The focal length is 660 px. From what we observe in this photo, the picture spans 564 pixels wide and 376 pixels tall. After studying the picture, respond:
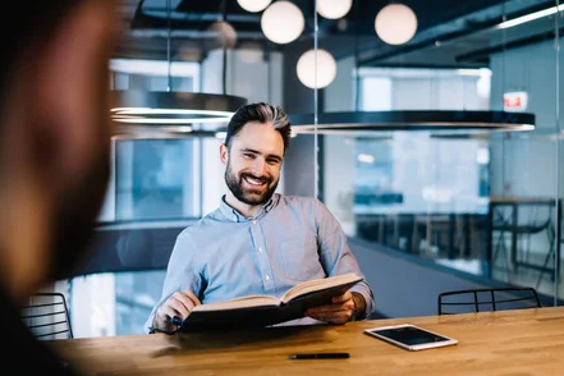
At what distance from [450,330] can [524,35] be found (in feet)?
14.7

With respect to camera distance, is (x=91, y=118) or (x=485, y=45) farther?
(x=485, y=45)

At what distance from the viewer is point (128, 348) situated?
201 cm

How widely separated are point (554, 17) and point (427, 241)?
11.5ft

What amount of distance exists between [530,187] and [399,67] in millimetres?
2548

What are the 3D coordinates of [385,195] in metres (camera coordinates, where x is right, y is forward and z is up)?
(1.38, 8.91, -0.09)

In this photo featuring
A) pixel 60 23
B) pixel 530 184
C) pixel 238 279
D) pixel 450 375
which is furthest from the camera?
pixel 530 184

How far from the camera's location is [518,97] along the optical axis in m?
6.22

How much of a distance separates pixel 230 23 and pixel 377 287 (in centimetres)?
304

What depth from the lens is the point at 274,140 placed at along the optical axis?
2.94 metres

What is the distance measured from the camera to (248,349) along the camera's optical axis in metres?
2.04

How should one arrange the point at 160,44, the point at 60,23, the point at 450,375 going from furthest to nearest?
the point at 160,44 → the point at 450,375 → the point at 60,23

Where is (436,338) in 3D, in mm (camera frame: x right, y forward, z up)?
(492, 2143, -478)

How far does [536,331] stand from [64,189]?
2321 millimetres

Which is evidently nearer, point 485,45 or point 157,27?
point 157,27

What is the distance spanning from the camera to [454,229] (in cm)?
793

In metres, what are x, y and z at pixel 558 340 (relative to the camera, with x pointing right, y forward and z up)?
(0.90, 2.20, -0.50)

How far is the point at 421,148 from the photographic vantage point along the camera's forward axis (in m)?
8.56

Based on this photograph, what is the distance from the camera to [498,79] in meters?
6.50

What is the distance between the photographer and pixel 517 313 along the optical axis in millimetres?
2608

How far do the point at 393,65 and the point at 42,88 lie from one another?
819 cm

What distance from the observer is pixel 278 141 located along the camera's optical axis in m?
2.96
